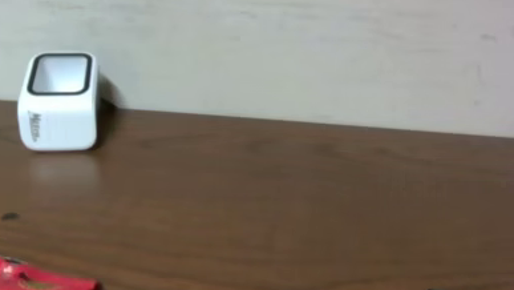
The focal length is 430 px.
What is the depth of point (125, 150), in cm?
51.1
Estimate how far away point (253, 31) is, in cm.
54.7
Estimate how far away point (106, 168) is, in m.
0.48
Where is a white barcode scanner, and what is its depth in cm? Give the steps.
Position in the image: (57, 99)
Edge pixels: (19, 101), (97, 101)
Apparent size = 97 − 19 = 78 px
True size ≈ 8.6 cm
Depth = focal length × true size ÷ apparent size = 430 × 8.6 ÷ 78 = 47.4 cm
